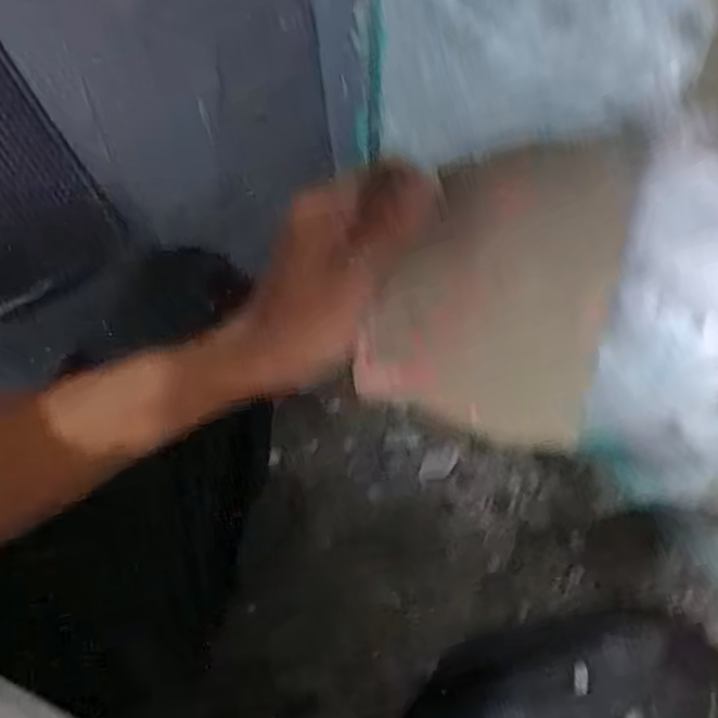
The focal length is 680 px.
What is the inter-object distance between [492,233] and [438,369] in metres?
0.09

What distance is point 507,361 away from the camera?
384mm

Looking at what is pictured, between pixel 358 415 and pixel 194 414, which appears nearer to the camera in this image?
pixel 194 414

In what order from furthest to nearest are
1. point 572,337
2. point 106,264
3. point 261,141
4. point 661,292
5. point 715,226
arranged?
point 261,141
point 106,264
point 661,292
point 715,226
point 572,337

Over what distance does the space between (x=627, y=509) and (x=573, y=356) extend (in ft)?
1.56

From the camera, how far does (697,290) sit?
48.3 cm

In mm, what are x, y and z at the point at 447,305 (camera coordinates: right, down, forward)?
(47, -28, 359)

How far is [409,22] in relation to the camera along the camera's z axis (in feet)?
1.83

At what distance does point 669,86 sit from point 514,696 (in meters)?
0.36

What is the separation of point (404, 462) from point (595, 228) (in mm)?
553

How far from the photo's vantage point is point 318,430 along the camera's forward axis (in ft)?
2.82

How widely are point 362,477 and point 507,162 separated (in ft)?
1.92

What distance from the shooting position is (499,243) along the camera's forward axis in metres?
0.33

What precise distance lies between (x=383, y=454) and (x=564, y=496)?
0.22 meters

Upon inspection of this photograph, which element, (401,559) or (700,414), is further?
(401,559)

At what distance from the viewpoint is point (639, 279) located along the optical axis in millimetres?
533

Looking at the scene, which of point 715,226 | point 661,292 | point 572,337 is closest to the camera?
point 572,337

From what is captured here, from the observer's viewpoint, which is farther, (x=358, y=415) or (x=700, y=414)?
(x=358, y=415)

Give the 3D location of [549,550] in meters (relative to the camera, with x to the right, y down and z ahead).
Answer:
(0.220, 0.221, 0.788)

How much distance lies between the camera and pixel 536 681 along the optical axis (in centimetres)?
38.9

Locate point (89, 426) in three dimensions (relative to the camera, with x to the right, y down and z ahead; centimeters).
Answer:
(-15.1, 3.8, 38.2)

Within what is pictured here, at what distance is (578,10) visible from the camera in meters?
0.40

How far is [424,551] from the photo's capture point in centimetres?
80.5
